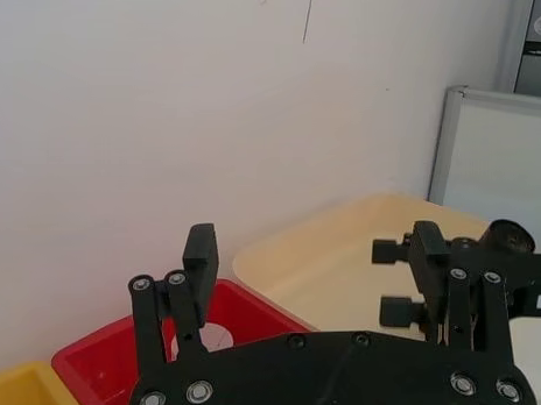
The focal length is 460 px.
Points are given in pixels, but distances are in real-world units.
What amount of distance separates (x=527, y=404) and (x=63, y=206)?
400mm

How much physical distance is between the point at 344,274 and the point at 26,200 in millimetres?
472

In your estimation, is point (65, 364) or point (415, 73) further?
point (415, 73)

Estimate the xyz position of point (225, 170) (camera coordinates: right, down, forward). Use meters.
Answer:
(-0.053, -0.039, 0.559)

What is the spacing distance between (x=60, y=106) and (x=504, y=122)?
2.441 ft

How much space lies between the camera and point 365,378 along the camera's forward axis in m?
0.11

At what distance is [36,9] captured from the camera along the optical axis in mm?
359

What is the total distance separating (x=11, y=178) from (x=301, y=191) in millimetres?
389

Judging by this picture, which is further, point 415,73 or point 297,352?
point 415,73

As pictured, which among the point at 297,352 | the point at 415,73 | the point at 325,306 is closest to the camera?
the point at 297,352

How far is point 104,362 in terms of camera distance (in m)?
0.44

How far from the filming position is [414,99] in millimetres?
823

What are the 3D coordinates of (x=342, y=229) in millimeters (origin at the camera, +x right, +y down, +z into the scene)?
(114, 43, 718)

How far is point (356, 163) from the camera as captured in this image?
75.0 centimetres

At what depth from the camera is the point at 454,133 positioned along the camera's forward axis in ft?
2.92

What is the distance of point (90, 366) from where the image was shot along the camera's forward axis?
1.422ft

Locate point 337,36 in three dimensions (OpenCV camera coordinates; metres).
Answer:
(0.093, -0.231, 0.627)

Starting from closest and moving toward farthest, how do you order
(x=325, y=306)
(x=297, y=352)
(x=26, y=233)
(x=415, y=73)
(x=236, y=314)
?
1. (x=297, y=352)
2. (x=26, y=233)
3. (x=236, y=314)
4. (x=325, y=306)
5. (x=415, y=73)

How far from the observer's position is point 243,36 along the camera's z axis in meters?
0.51

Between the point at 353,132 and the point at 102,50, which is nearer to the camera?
the point at 102,50

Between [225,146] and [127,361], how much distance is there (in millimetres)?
253

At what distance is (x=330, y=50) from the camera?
0.63 m

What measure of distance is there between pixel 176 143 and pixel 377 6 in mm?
385
